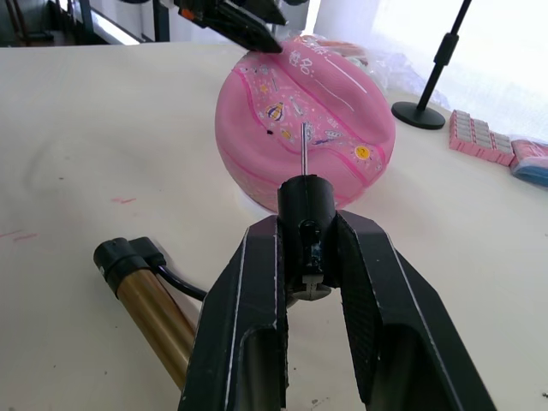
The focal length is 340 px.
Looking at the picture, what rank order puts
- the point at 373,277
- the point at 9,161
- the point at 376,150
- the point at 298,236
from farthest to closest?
the point at 9,161, the point at 376,150, the point at 298,236, the point at 373,277

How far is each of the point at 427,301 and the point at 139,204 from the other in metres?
0.30

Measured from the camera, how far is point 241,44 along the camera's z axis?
1.001 ft

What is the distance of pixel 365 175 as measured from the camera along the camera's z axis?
0.27 m

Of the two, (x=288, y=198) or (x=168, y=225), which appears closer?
(x=288, y=198)

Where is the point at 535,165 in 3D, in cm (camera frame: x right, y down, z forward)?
(36.5, -4.9, 46.4)

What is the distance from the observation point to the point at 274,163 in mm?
272

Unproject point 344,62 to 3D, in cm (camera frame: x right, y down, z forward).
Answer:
(6.0, -12.0, 29.0)

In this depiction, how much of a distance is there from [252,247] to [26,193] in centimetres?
32.8

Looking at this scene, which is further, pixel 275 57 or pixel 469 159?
pixel 469 159

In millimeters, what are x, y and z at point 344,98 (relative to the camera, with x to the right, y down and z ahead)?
(61, -91, 296)

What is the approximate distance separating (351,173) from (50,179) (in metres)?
0.29

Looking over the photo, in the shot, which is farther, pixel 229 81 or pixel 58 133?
pixel 58 133

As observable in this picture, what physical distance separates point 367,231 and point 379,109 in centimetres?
22.8

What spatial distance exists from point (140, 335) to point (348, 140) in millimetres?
212

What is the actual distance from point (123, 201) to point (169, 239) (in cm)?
7.0

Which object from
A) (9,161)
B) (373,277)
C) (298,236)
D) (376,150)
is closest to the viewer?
(373,277)

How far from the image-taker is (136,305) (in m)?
0.21

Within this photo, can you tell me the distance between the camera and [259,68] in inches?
11.90

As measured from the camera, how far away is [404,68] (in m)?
0.65

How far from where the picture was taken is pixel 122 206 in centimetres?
31.5

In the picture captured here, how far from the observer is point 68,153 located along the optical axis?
0.37m

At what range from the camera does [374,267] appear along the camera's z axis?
2.69 inches
